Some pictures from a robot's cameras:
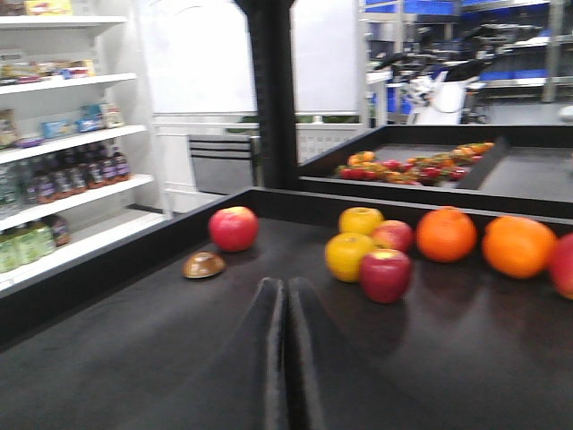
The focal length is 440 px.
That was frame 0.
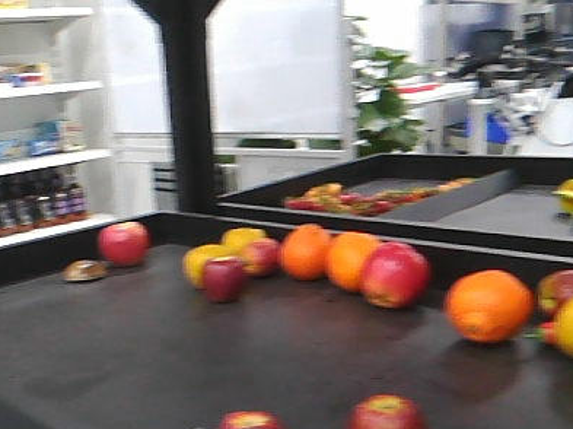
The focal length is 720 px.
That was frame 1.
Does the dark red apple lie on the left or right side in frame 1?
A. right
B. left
B
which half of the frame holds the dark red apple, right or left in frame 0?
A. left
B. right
B
